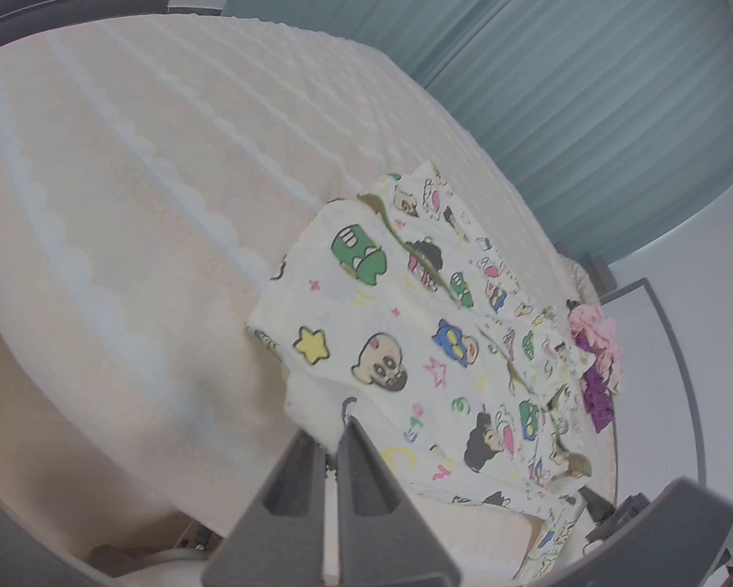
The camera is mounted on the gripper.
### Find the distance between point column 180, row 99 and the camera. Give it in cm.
The range from the camera to point column 180, row 99 is 15 centimetres.

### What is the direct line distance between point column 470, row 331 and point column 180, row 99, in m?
The actual distance between point column 470, row 331 and point column 180, row 99 is close to 0.35 metres.

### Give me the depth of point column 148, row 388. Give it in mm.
The distance from the camera to point column 148, row 388 is 83 millimetres.

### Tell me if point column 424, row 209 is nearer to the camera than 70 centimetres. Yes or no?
yes

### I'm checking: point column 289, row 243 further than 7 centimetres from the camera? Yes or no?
yes

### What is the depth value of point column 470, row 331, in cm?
Looking through the camera, point column 470, row 331 is about 25 centimetres away.

